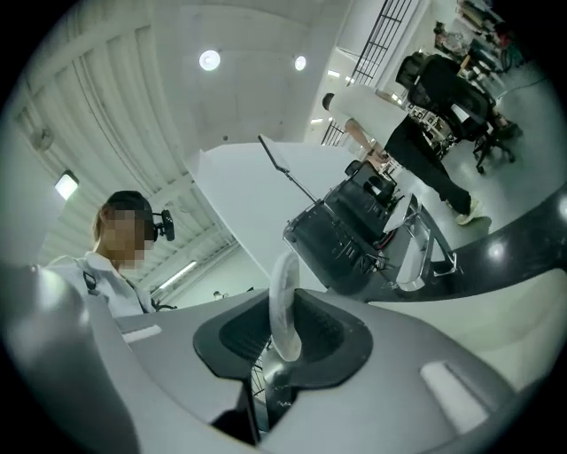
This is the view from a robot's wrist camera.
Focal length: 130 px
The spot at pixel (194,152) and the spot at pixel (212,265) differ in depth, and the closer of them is the spot at pixel (194,152).
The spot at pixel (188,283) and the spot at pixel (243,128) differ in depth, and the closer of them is the spot at pixel (188,283).
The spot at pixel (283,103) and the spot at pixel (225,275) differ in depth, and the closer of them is the spot at pixel (225,275).
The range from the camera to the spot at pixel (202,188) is four feet.
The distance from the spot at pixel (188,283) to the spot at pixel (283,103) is twenty-five feet.
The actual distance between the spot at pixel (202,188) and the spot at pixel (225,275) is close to twelve feet.
